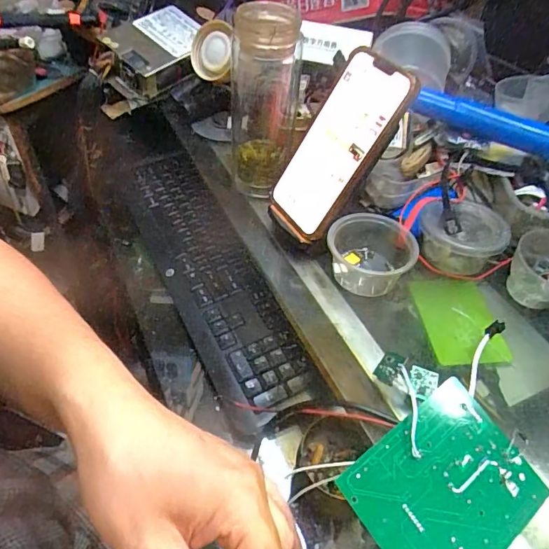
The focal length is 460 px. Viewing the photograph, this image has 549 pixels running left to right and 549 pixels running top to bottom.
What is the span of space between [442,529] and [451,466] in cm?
3.7

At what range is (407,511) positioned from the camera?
0.273m

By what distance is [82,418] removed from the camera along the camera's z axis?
0.802 ft

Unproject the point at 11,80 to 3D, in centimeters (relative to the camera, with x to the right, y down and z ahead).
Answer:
(-34.8, -25.6, 61.2)

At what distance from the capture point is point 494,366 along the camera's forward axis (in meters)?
0.409

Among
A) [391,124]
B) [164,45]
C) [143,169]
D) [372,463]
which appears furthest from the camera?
[143,169]

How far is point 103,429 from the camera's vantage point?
23.9 centimetres

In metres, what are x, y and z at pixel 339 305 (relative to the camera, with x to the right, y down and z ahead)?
(0.058, 0.028, 0.411)

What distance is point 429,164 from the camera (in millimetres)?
499

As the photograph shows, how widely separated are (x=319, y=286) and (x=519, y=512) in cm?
22.4

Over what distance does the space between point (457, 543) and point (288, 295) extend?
8.84 inches

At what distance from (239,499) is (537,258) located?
357 millimetres

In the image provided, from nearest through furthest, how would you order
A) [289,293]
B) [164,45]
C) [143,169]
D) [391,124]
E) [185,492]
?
[185,492]
[391,124]
[289,293]
[164,45]
[143,169]

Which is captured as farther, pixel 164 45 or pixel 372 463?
pixel 164 45

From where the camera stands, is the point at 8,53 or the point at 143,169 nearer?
the point at 8,53

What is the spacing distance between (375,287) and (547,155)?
214mm

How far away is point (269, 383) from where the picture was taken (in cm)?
47.0

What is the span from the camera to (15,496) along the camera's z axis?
0.314m

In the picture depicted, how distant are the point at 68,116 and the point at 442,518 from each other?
26.27 inches

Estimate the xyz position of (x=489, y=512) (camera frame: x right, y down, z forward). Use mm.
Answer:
(132, 146, 284)

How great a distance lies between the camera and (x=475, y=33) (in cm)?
51.2

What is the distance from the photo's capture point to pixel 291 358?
1.605 ft

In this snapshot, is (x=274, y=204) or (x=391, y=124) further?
(x=274, y=204)
